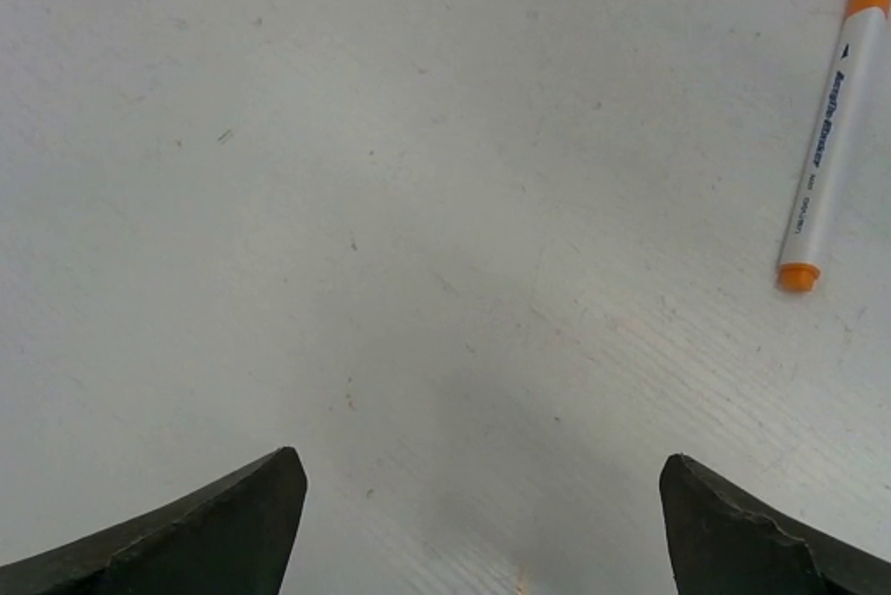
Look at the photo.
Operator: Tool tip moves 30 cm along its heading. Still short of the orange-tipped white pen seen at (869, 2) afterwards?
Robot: No
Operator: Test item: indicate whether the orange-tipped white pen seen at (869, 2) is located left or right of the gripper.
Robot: Right
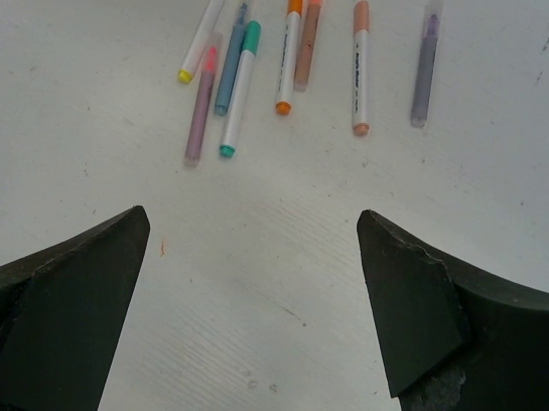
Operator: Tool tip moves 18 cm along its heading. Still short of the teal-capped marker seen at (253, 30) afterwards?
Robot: Yes
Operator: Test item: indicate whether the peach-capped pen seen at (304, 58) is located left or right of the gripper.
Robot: Right
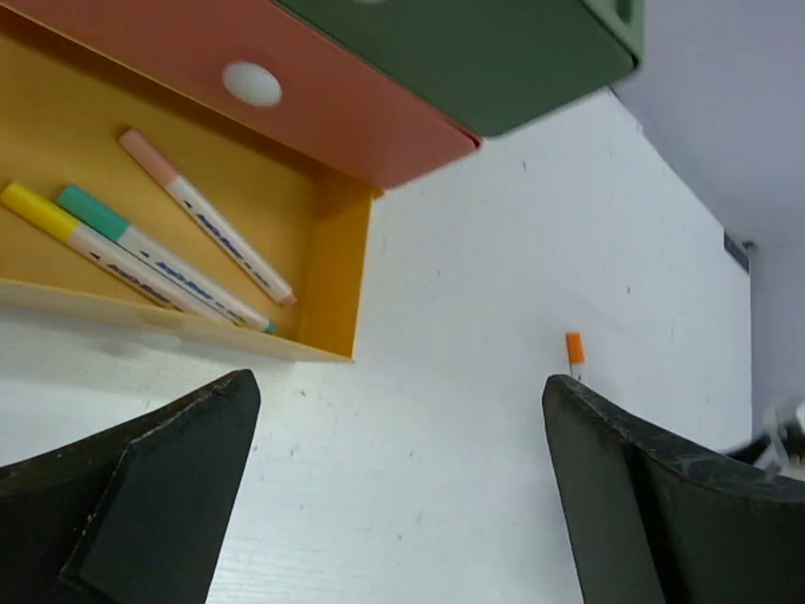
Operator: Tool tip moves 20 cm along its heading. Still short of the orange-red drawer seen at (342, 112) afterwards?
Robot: No
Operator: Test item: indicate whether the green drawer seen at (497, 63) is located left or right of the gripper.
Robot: Right
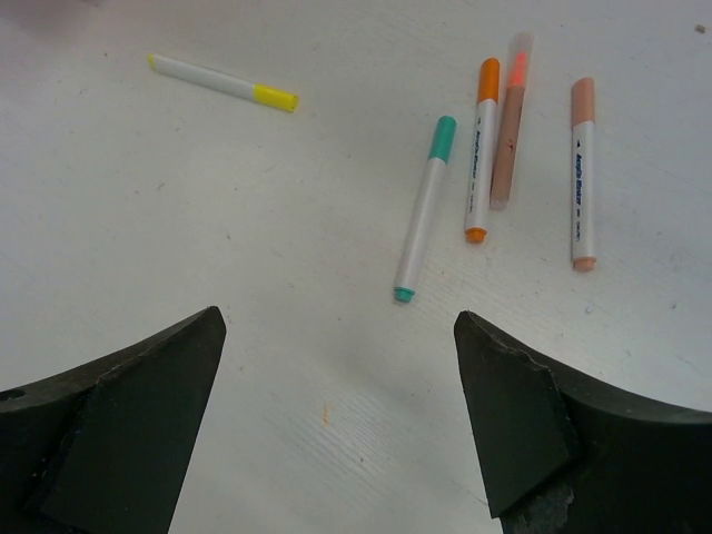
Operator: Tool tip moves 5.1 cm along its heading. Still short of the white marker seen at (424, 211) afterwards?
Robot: Yes
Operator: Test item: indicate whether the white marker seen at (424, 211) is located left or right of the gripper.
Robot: Right
